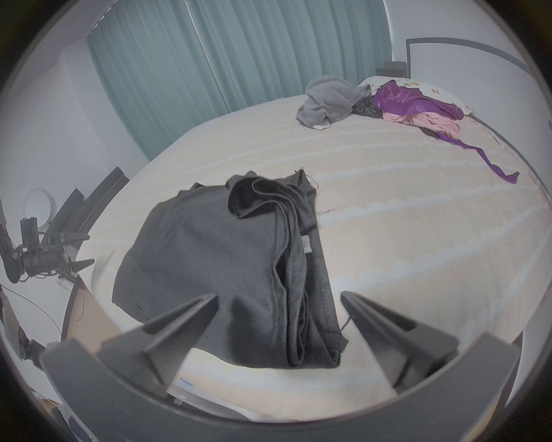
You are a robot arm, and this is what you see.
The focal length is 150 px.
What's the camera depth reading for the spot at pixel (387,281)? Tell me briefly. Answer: The spot at pixel (387,281) is at a depth of 10.3 centimetres.
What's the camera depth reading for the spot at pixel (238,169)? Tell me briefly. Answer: The spot at pixel (238,169) is at a depth of 29.1 centimetres.
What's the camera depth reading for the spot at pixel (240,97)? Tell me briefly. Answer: The spot at pixel (240,97) is at a depth of 121.1 centimetres.
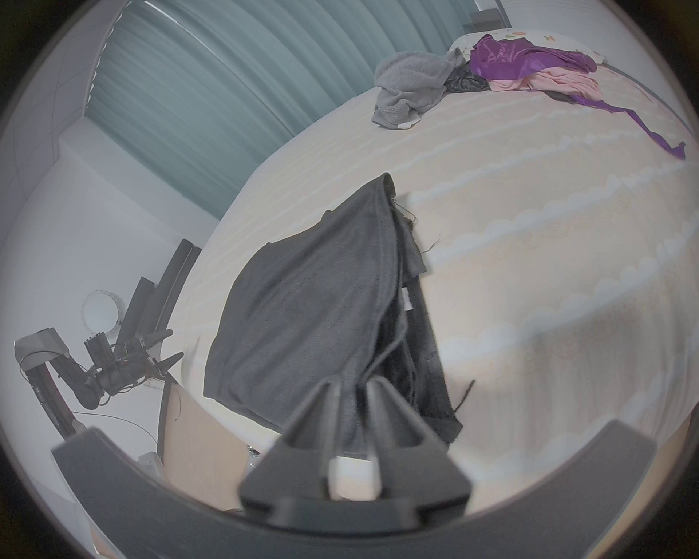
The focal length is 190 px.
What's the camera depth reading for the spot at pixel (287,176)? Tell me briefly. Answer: The spot at pixel (287,176) is at a depth of 50.6 centimetres.
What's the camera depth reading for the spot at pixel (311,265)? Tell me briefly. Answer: The spot at pixel (311,265) is at a depth of 19.9 centimetres.
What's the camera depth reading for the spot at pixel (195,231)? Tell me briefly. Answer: The spot at pixel (195,231) is at a depth of 190.0 centimetres.
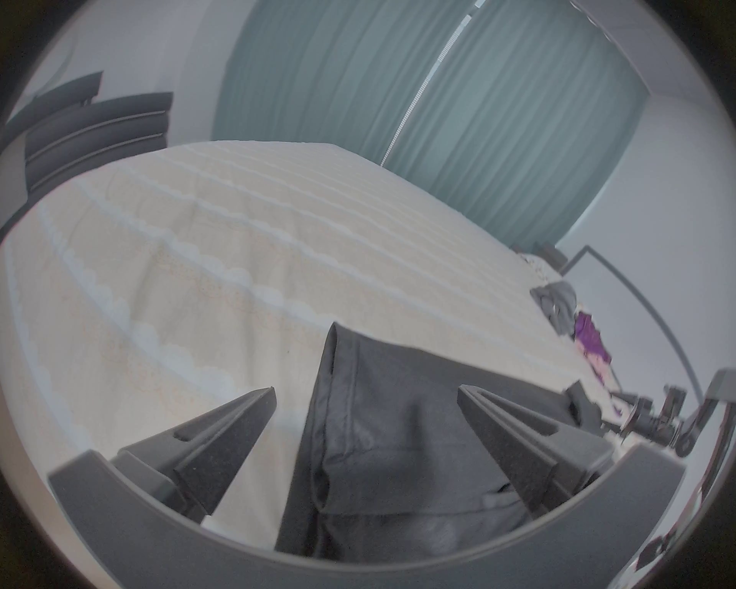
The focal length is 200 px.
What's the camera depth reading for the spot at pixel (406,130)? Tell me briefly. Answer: The spot at pixel (406,130) is at a depth of 112.2 centimetres.
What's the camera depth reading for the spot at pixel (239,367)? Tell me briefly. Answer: The spot at pixel (239,367) is at a depth of 10.0 centimetres.
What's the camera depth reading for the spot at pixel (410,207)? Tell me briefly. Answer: The spot at pixel (410,207) is at a depth of 53.6 centimetres.
